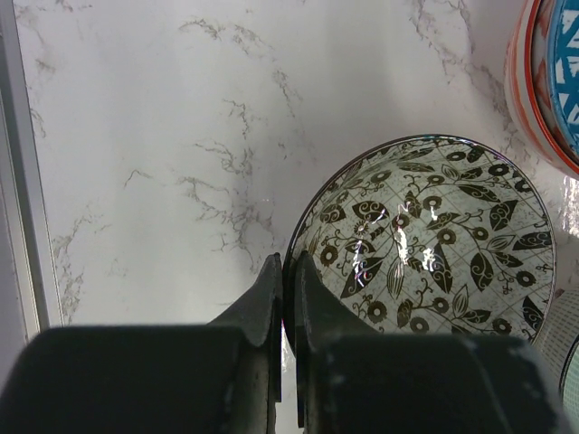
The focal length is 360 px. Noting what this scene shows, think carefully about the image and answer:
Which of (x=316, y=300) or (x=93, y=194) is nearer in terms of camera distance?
(x=316, y=300)

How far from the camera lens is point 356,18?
0.597 ft

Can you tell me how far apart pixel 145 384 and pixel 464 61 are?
0.685ft

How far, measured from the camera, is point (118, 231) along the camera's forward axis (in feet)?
0.646

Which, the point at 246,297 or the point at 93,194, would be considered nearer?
the point at 246,297

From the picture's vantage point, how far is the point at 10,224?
0.670 feet

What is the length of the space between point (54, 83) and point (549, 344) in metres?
0.277

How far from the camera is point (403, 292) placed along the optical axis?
0.193m

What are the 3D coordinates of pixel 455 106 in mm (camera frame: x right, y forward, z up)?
(86, 188, 60)

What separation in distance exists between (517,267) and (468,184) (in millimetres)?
45

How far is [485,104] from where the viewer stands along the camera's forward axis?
0.188 metres

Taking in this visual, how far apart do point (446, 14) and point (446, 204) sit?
99 millimetres

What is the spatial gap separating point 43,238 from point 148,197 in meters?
0.067

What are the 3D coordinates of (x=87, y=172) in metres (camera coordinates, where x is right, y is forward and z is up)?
(-0.113, 0.192, 0.025)

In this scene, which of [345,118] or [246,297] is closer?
[246,297]

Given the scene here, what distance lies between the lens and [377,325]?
191mm

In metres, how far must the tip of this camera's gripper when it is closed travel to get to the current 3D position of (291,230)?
0.049

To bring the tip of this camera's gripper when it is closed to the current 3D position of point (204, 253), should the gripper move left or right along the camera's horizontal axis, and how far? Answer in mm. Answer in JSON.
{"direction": "left", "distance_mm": 49}

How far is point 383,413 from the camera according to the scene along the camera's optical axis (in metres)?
0.030

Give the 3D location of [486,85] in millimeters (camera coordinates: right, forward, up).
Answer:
(102, 186, 71)

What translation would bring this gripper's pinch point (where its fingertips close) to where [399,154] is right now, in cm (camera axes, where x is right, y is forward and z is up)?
(4.8, 0.7, 4.7)

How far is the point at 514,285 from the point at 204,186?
0.163 m

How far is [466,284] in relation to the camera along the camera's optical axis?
18.2 cm

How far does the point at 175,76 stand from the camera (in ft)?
0.609

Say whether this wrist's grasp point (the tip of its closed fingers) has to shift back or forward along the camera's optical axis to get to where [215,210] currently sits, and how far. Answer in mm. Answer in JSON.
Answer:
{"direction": "forward", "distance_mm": 46}
